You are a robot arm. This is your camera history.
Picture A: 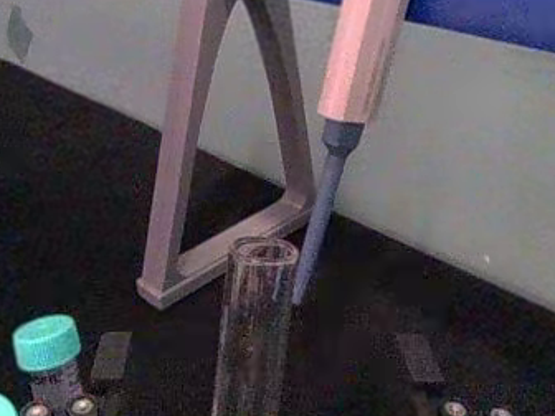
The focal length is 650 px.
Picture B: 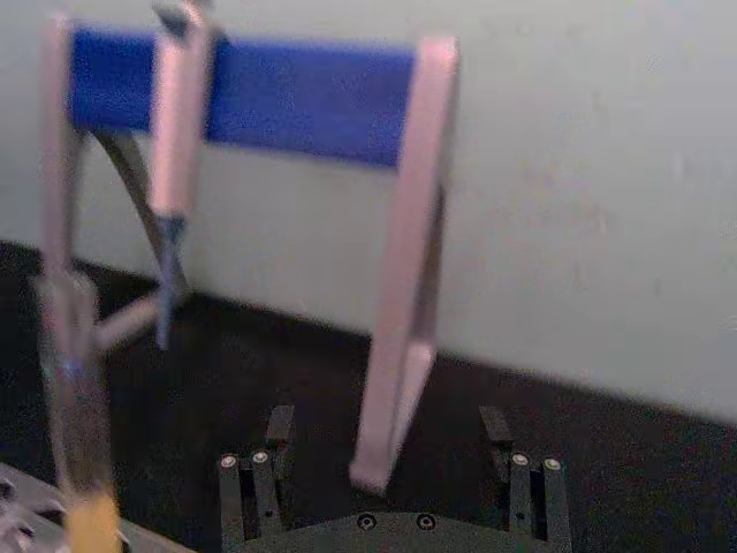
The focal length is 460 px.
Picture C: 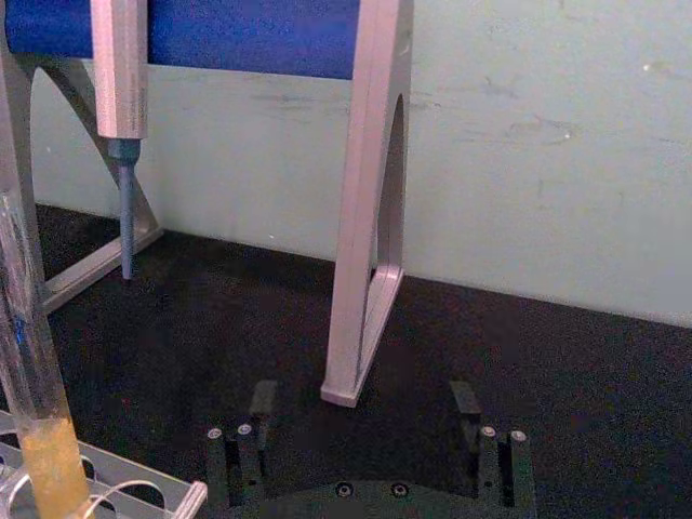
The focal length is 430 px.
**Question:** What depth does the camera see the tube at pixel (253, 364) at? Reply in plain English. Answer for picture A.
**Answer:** The camera is separated from the tube at pixel (253, 364) by 161 millimetres.

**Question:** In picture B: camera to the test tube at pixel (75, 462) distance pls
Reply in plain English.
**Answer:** The z-distance from the camera to the test tube at pixel (75, 462) is 165 millimetres.

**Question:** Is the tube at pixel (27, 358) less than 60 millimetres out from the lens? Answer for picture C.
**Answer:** Nope

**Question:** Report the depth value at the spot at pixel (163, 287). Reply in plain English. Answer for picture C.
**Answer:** The z-distance from the camera to the spot at pixel (163, 287) is 408 millimetres.

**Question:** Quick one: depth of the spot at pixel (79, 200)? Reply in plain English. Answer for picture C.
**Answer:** From the lens, the spot at pixel (79, 200) is about 531 millimetres away.

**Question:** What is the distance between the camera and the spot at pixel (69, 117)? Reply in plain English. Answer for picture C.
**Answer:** The range from the camera to the spot at pixel (69, 117) is 471 millimetres.

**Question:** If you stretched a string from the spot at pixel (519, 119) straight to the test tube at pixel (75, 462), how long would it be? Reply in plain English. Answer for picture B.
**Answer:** The distance of the spot at pixel (519, 119) from the test tube at pixel (75, 462) is about 344 millimetres.

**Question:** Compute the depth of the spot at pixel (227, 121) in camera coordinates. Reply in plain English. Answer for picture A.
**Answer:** Measured from the camera, the spot at pixel (227, 121) is 586 millimetres away.

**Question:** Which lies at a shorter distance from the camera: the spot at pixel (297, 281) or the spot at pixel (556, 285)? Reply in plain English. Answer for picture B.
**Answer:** Looking at the spot at pixel (297, 281) and the spot at pixel (556, 285), what sits nearer the lens is the spot at pixel (556, 285).

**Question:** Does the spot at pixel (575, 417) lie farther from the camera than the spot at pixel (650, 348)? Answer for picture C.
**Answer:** Nope

